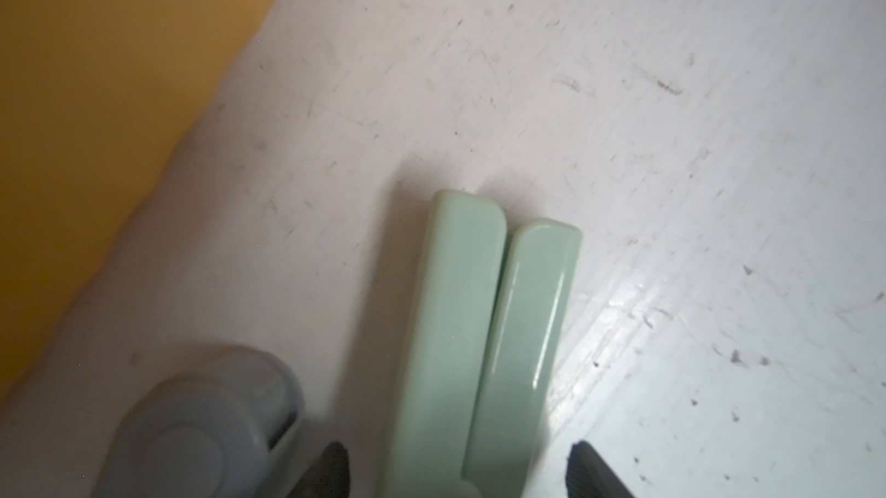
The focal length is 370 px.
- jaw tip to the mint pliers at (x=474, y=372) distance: 0.029m
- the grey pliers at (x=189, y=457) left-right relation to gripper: Left
